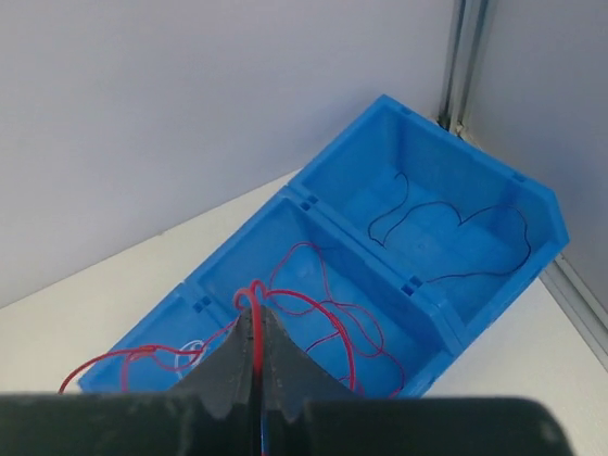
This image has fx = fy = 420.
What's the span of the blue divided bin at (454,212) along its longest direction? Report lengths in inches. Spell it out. Ten inches.
